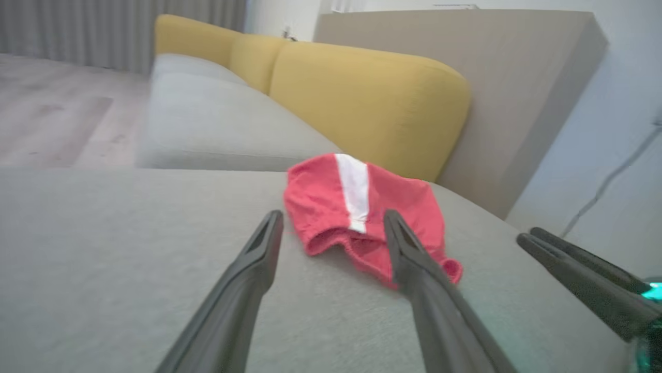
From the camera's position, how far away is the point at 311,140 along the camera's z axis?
0.812 meters

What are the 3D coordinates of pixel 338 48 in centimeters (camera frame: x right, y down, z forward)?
(3.2, -62.3, 104.9)

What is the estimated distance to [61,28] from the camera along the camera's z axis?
230.3 centimetres

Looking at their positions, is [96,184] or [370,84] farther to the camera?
[370,84]

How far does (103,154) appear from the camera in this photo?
1.087 meters

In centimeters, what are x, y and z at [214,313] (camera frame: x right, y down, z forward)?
(-2.8, 2.8, 6.0)

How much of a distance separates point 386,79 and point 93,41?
3384mm

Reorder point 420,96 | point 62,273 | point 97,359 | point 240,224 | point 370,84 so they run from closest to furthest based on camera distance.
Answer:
point 97,359 < point 62,273 < point 240,224 < point 420,96 < point 370,84

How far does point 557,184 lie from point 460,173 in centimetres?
33.4

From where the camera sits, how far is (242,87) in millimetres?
1316

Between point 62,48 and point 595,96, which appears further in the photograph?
point 62,48

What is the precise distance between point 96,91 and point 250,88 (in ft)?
4.645

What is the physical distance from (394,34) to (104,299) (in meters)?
1.358

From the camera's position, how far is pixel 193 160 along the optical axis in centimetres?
54.9

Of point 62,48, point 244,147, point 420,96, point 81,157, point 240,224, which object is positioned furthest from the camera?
point 62,48

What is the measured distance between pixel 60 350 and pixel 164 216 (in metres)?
0.143

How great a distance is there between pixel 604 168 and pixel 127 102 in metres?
2.612

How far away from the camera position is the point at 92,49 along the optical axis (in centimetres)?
250.9

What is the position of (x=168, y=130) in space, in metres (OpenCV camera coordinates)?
(-0.382, -0.159, 0.586)

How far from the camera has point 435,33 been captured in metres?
0.979

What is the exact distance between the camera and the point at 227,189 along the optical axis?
1.137 feet

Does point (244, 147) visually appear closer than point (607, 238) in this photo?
Yes

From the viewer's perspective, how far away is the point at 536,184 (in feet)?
3.011
